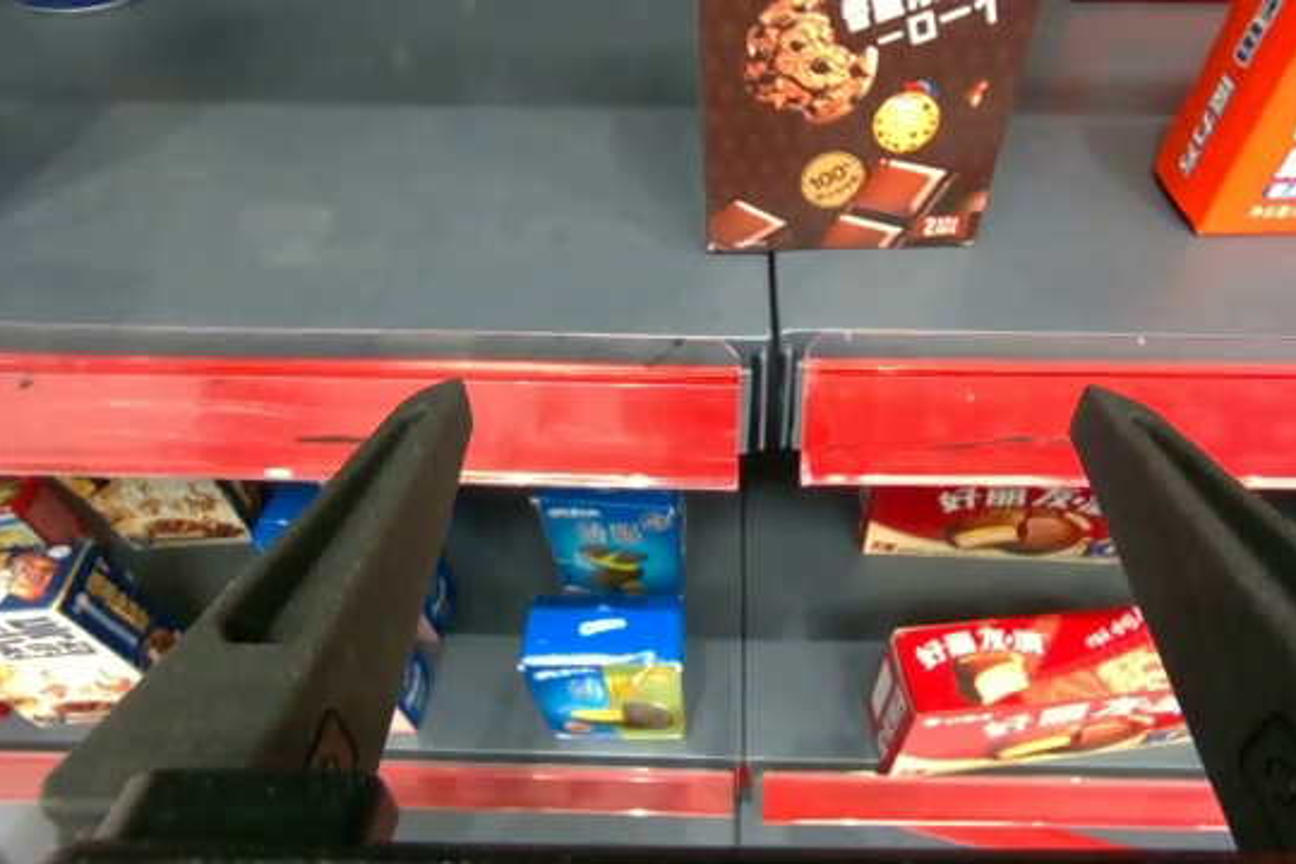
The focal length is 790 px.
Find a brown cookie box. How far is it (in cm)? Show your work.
Position in the image: (865, 121)
Endpoints: (704, 126), (1006, 126)
Size in pixels = 1006 - 704 = 302 px
Actual size ≈ 8.8 cm
Depth = focal length * actual size / size in pixels = 790 * 8.8 / 302 = 23.0 cm
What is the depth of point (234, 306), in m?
0.255
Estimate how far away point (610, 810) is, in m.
0.574
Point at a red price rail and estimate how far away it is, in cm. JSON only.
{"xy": [558, 421], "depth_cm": 24.5}
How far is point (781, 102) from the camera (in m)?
0.222
